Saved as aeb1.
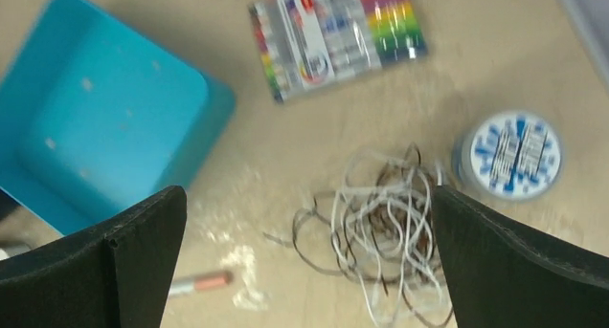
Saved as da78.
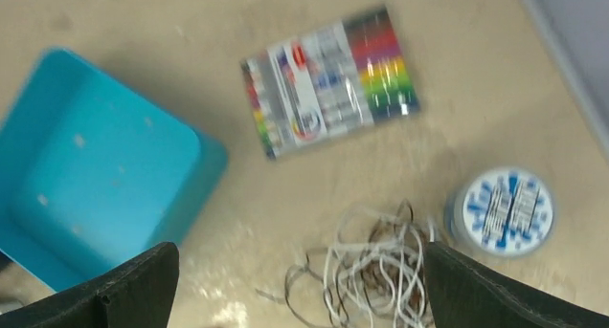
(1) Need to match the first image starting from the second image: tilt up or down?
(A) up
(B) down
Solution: B
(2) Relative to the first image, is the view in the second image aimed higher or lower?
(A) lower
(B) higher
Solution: B
